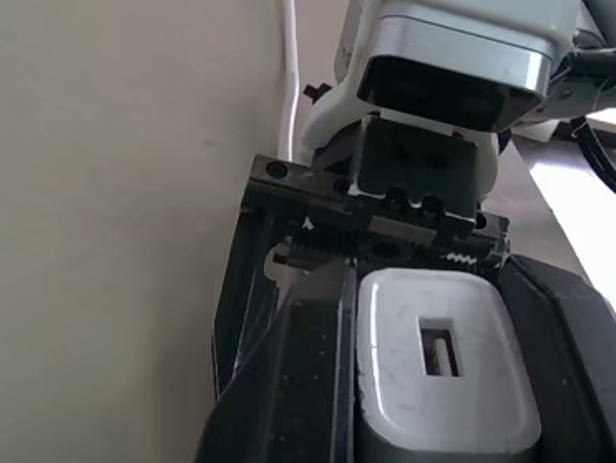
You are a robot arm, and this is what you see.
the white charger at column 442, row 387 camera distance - 7.6 cm
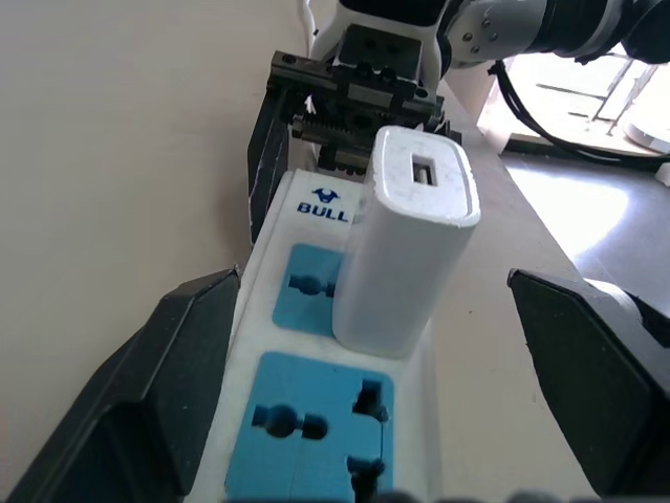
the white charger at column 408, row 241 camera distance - 8.9 cm
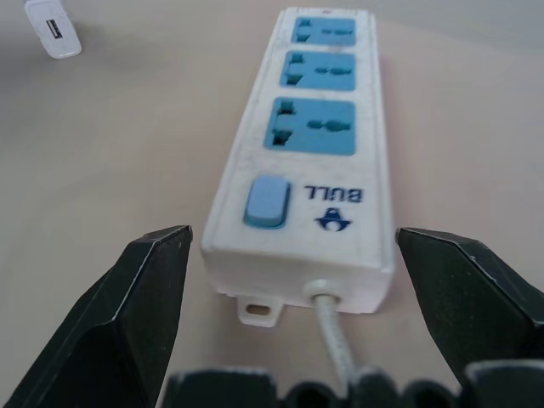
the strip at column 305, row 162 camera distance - 13.1 cm
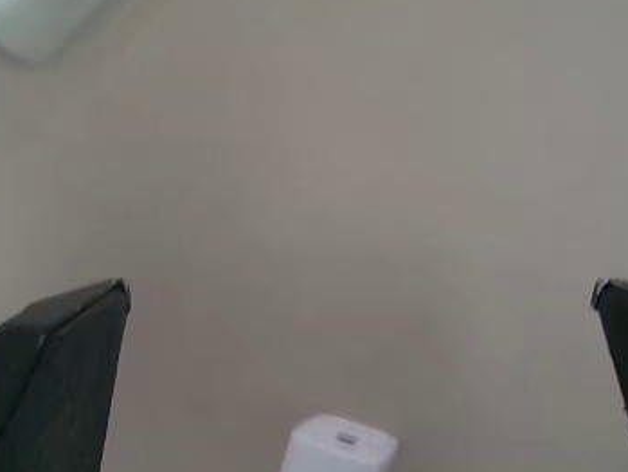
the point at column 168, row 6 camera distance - 21.9 cm
